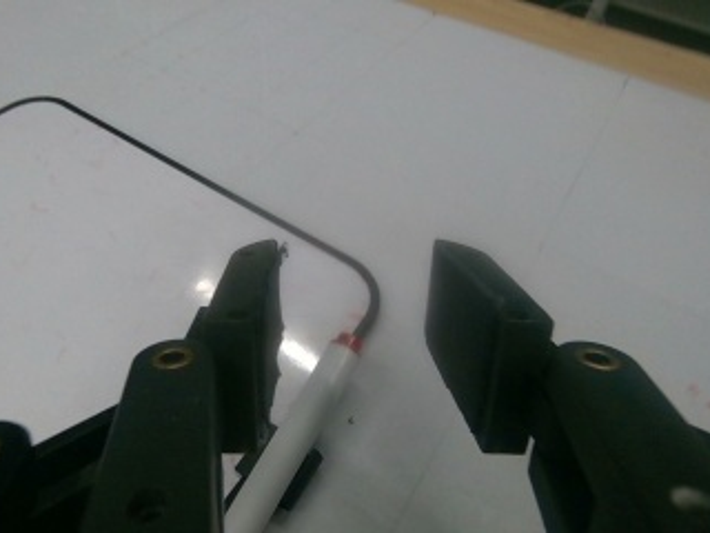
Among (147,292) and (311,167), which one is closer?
(147,292)

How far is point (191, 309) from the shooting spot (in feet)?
0.53

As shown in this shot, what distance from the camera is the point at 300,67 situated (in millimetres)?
264

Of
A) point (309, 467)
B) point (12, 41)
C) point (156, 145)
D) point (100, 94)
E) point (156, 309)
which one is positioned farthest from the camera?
point (12, 41)

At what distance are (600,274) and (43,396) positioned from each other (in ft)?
0.65

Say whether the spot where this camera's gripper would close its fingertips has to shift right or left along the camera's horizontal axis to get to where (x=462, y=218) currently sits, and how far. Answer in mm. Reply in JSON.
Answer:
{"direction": "right", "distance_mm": 44}

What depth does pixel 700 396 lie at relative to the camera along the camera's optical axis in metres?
0.16

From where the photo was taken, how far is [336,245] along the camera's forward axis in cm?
18.8

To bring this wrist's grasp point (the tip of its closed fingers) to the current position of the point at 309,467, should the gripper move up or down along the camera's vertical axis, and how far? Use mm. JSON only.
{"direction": "down", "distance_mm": 50}

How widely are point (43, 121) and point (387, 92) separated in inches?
6.70

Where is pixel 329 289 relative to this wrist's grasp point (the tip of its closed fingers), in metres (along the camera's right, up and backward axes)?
(-0.009, -0.002, -0.058)

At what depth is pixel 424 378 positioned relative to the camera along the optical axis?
6.20 inches

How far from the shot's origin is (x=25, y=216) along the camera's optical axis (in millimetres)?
179

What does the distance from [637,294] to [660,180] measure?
0.07m

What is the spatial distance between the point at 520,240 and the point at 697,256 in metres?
0.07

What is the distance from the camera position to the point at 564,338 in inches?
6.77

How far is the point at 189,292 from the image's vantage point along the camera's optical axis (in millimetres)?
165

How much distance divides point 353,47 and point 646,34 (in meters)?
1.44

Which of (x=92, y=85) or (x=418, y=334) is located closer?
(x=418, y=334)

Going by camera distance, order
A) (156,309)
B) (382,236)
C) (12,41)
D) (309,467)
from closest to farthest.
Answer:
(309,467) < (156,309) < (382,236) < (12,41)

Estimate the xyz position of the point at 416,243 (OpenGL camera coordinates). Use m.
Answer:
(0.024, 0.009, -0.193)

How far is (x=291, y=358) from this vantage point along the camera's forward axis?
153mm

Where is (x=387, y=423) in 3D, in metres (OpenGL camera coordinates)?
(0.009, -0.047, -0.147)

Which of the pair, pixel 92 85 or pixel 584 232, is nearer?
pixel 584 232

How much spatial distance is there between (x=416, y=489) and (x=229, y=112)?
0.19m

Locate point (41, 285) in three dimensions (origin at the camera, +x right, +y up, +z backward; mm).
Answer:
(-110, -7, -161)

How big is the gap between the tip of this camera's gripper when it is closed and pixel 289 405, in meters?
0.05
